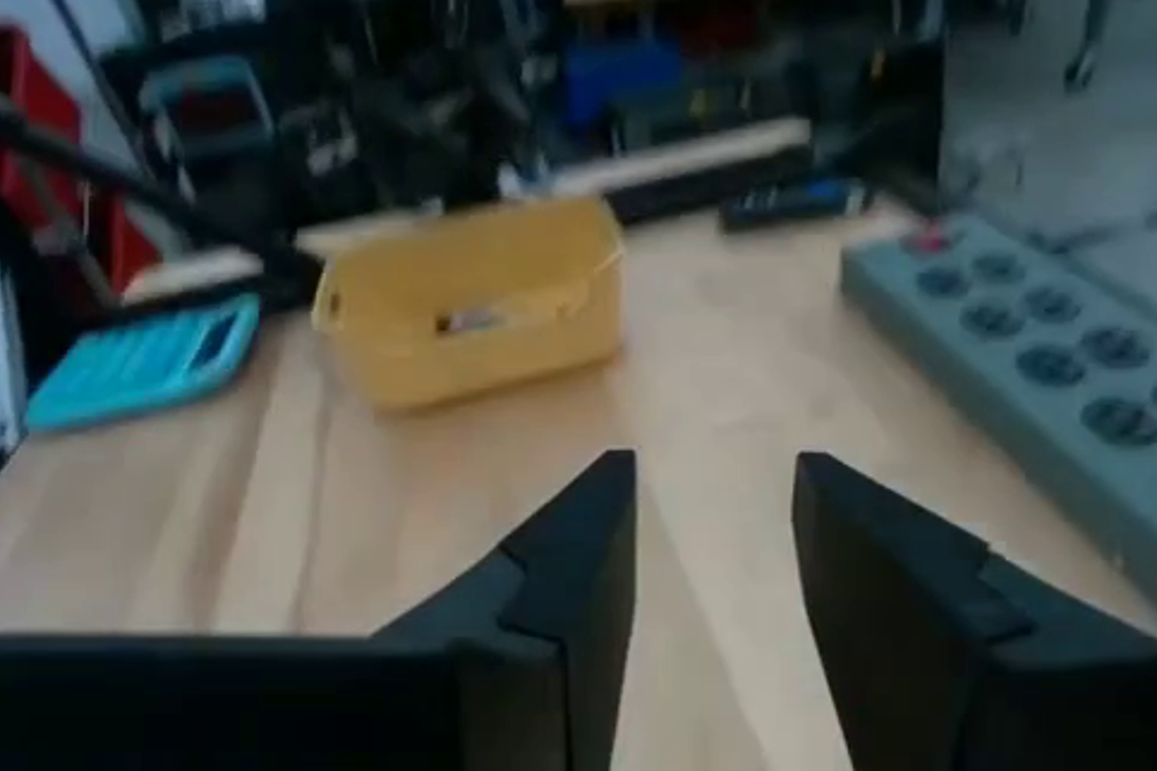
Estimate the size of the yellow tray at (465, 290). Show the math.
Actual span ≈ 19.1 cm
Opposite edges: (327, 339), (622, 264)
Span in the image = sqrt((622 - 327)^2 + (339 - 264)^2) = 304 px
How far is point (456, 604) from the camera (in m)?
0.063
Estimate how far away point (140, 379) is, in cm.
56.5
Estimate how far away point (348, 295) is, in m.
0.565
